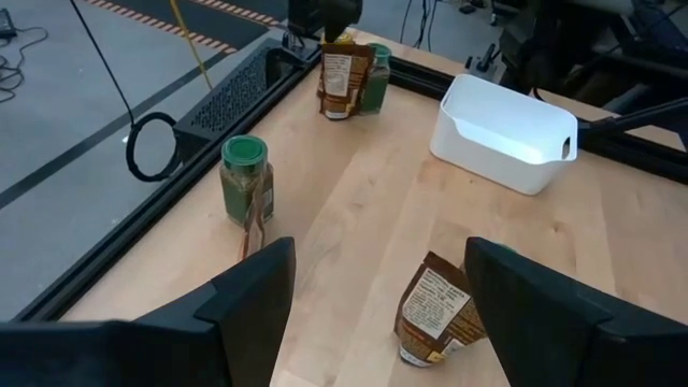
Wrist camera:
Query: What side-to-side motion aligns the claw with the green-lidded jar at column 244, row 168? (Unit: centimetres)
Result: Looks like 10.9 centimetres to the left.
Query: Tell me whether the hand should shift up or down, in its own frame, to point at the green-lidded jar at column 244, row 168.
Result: It's down in the gripper's frame.
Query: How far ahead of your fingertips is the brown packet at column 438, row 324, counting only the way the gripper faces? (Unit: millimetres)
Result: Still 145 millimetres.
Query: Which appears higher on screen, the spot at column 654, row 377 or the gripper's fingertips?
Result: In the frame, the gripper's fingertips appear higher than the spot at column 654, row 377.
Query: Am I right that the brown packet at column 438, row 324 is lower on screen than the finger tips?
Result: Yes.
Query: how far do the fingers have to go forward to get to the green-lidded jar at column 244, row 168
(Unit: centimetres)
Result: The green-lidded jar at column 244, row 168: 22.6 centimetres.
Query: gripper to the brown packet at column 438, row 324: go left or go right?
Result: The brown packet at column 438, row 324? right.
